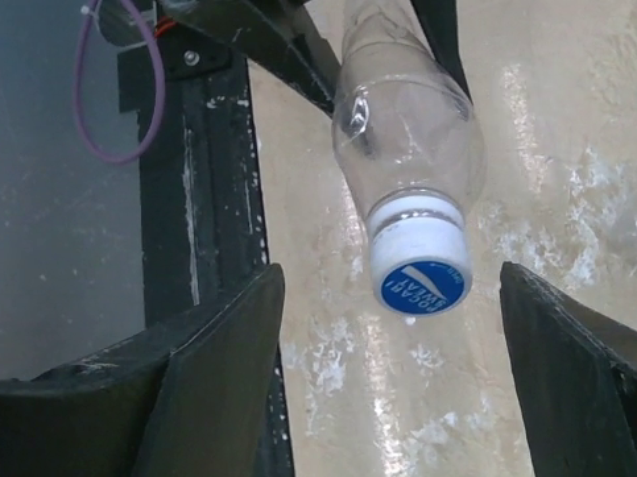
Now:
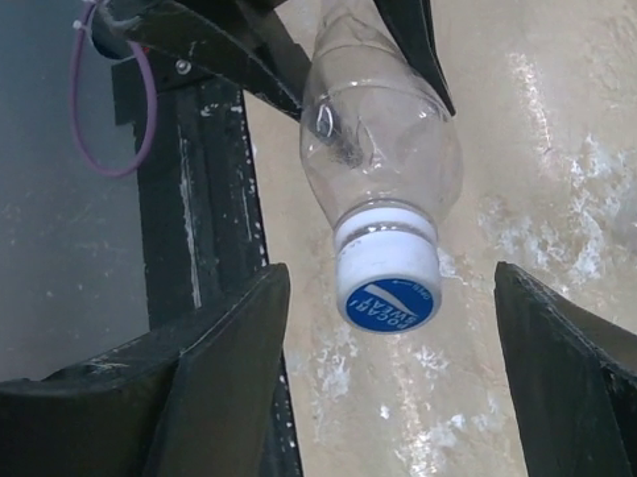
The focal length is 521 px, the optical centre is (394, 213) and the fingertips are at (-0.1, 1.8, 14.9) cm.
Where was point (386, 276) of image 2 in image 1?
[424, 259]
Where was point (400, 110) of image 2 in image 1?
[432, 105]
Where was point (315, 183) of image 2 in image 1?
[349, 171]
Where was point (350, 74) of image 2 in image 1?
[385, 69]
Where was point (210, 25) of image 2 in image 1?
[257, 13]
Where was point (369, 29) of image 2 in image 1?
[400, 28]
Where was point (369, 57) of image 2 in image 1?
[403, 54]
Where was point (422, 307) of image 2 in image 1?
[453, 291]
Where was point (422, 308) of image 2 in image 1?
[453, 292]
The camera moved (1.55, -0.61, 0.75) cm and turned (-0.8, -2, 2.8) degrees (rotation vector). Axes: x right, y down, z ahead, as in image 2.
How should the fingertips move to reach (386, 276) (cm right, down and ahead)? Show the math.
In image 1: (424, 259)
Lens distortion: small
With the camera's turn undone = (424, 259) rotated by (0.8, 2, -2.8) degrees = (444, 250)
Shift in x = 444 - 386 = 58 px
Pixels from centre = 444 - 394 = 50 px
Depth = (focal length · move right - pixels from centre · move ahead) / shift = (521 · 1.55 - 50 · 0.75) / 58 = (807.55 - 37.5) / 58 = 770.05 / 58 = 13.3 cm
Right of the camera = (x - centre x) · depth / focal length = (386 - 394) · 13.3 / 521 = -0.2 cm
Down from the camera = (y - centre y) · depth / focal length = (276 - 213) · 13.3 / 521 = 1.6 cm
Offset = (right, down, depth) - fingertips = (-0.2, 1.6, 13.3) - (-0.1, 1.8, 14.9) = (-0.1, -0.2, -1.6) cm
Between the fingers? maybe
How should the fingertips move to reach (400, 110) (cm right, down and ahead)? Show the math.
In image 1: (432, 105)
Lens distortion: small
With the camera's turn undone = (432, 105) rotated by (0.8, 2, -2.8) degrees = (445, 95)
Shift in x = 445 - 400 = 45 px
Pixels from centre = 445 - 394 = 51 px
Depth = (focal length · move right - pixels from centre · move ahead) / shift = (521 · 1.55 - 51 · 0.75) / 45 = (807.55 - 38.25) / 45 = 769.3 / 45 = 17.1 cm
Right of the camera = (x - centre x) · depth / focal length = (400 - 394) · 17.1 / 521 = 0.2 cm
Down from the camera = (y - centre y) · depth / focal length = (110 - 213) · 17.1 / 521 = -3.4 cm
Offset = (right, down, depth) - fingertips = (0.2, -3.4, 17.1) - (-0.1, 1.8, 14.9) = (0.3, -5.2, 2.2) cm
Between the fingers? no
